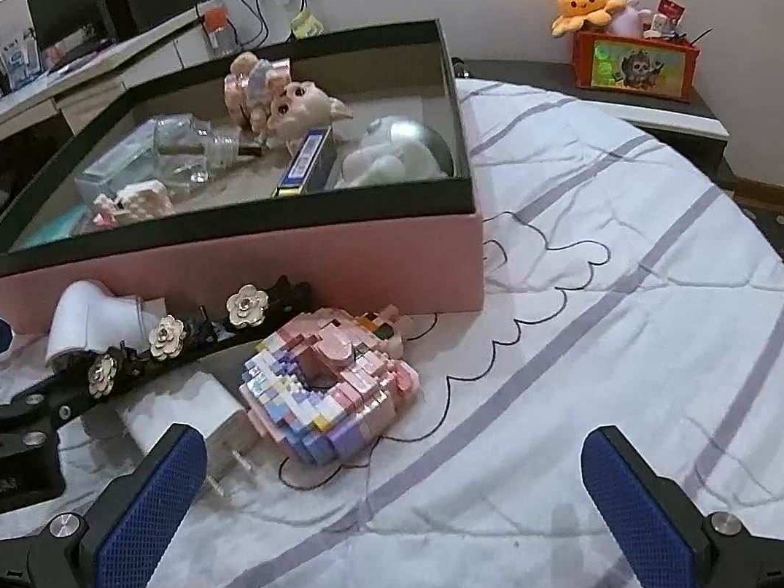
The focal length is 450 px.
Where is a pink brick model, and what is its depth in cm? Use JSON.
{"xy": [328, 383], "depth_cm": 14.5}
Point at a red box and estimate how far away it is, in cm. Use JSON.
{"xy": [624, 63], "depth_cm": 90.2}
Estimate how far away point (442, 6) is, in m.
1.097
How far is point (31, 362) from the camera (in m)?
0.193
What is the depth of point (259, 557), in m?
0.121
